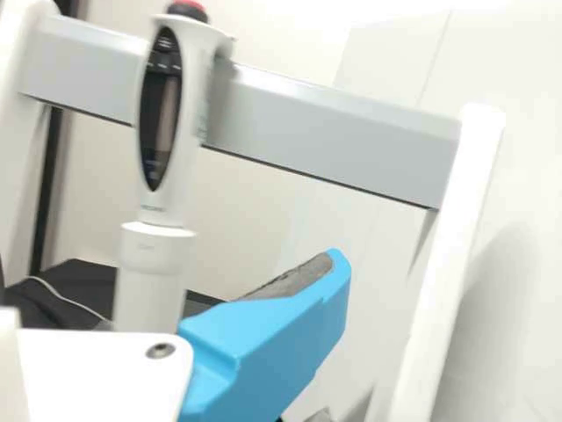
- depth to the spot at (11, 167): 241 millimeters
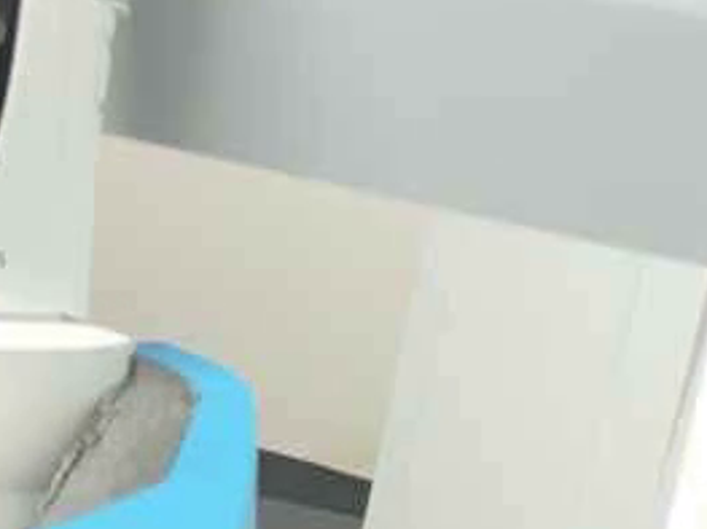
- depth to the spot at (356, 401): 1085 millimeters
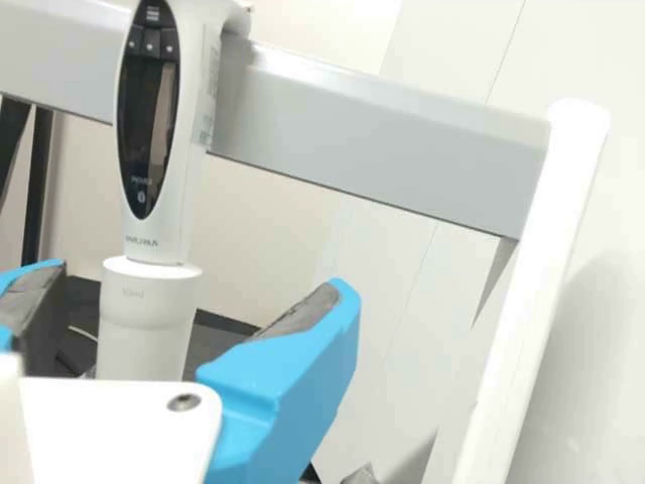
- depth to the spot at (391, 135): 185 millimeters
